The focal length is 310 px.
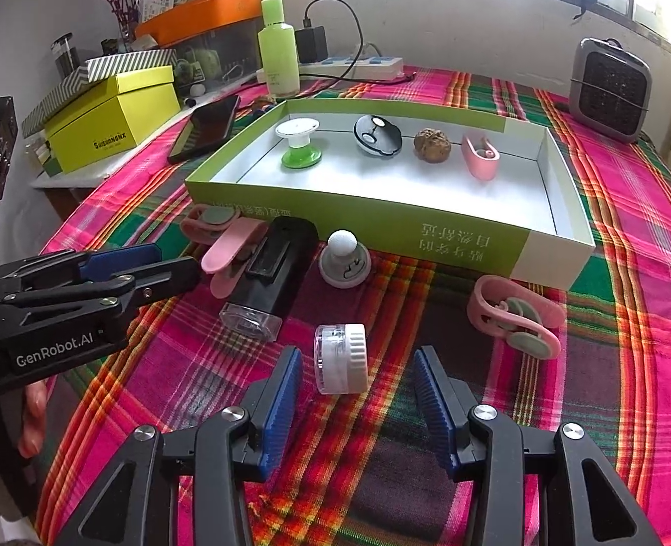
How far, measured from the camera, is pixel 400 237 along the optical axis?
5.96 inches

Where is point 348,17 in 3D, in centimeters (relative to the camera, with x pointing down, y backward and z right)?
(-53.3, -47.8, 1.6)

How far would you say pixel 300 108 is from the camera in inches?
10.44

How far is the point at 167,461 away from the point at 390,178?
208 millimetres

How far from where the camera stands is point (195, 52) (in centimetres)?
45.2

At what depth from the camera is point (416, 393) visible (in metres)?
0.11

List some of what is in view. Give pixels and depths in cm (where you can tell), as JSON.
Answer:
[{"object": "yellow-green lidded box", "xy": [113, 117], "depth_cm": 33.9}, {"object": "white ribbed cap", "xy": [357, 359], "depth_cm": 10.3}, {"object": "clear end cap", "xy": [251, 322]}, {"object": "small grey heater", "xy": [612, 82]}, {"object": "white floor", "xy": [385, 178], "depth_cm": 21.2}, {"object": "white ball knob", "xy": [345, 260], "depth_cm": 14.4}]

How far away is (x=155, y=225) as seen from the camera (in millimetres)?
220

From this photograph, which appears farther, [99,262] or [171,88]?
[171,88]

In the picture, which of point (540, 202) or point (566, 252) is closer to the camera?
point (566, 252)

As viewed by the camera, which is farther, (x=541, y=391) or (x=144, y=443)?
(x=541, y=391)

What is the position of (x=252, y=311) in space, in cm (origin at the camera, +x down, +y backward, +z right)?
(1.7, -13.0, -3.6)

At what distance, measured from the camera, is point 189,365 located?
0.14 metres

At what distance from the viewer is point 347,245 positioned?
0.13 metres

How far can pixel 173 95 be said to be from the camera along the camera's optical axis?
438 mm

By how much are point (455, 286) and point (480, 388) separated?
0.175 ft

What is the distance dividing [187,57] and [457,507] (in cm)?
74.6

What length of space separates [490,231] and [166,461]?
149mm
